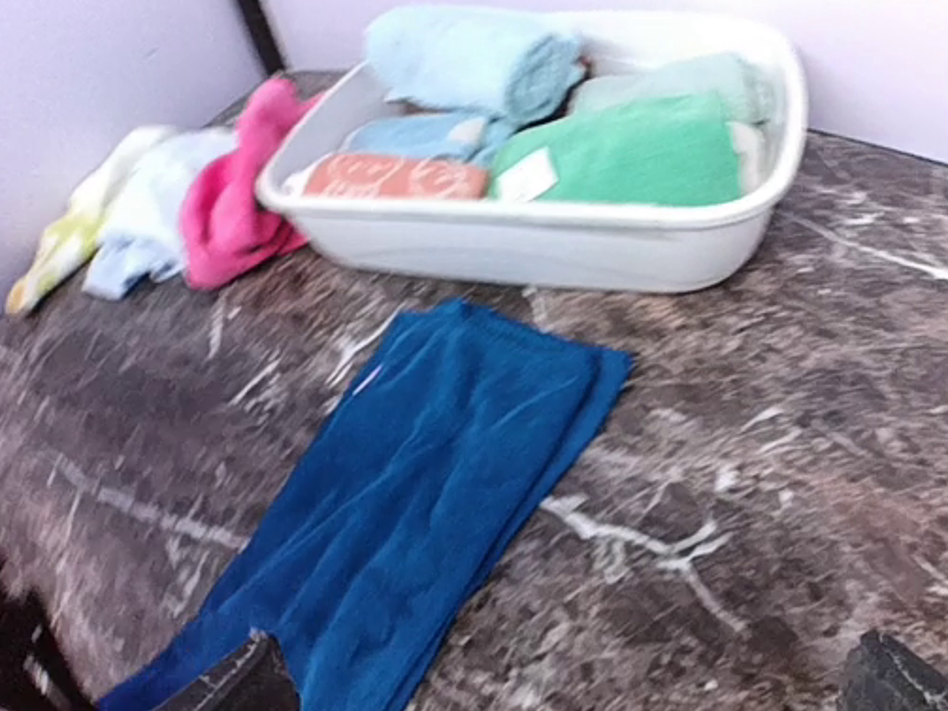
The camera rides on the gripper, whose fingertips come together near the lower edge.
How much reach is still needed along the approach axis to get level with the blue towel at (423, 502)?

Something like 0.182 meters.

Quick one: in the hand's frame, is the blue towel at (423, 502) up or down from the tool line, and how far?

It's 0.111 meters down.

